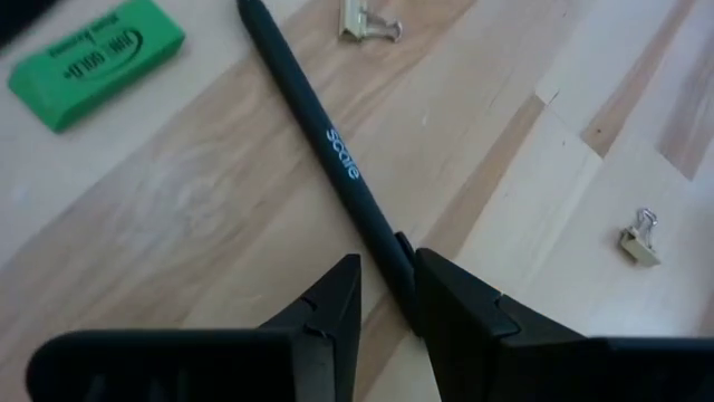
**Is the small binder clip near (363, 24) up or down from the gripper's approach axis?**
up

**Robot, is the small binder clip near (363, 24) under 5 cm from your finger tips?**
no

